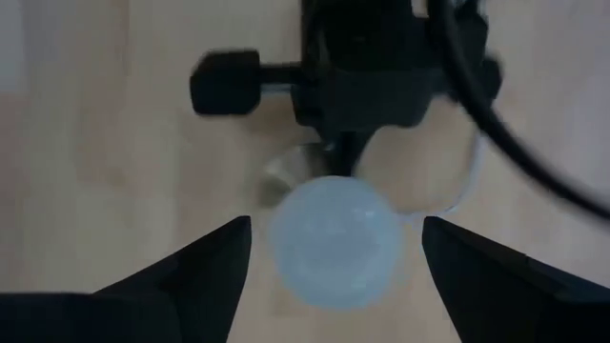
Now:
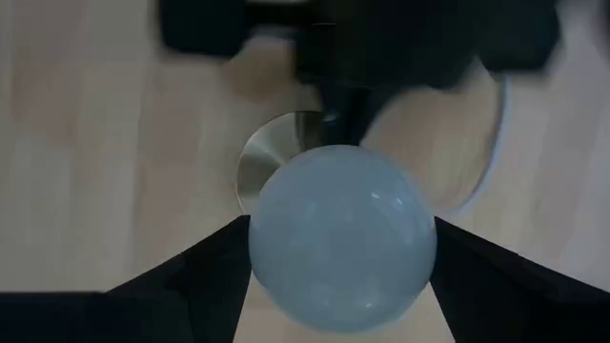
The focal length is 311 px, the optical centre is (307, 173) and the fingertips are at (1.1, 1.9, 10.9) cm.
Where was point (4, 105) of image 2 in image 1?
[65, 161]
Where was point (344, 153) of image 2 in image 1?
[336, 184]
